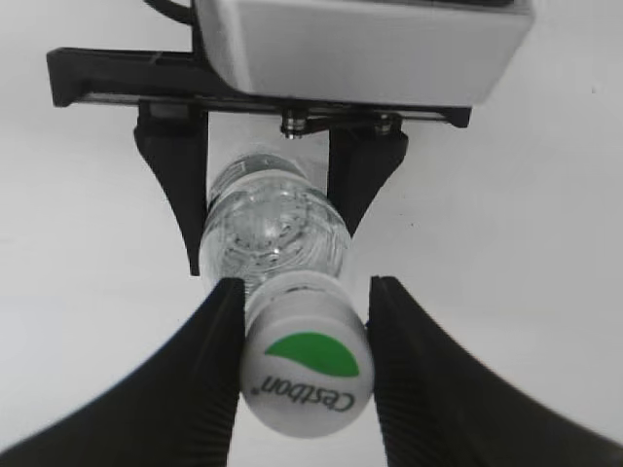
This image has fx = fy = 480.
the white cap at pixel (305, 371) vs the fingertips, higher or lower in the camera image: lower
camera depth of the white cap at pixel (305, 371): 4.1 inches
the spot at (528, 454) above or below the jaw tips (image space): below
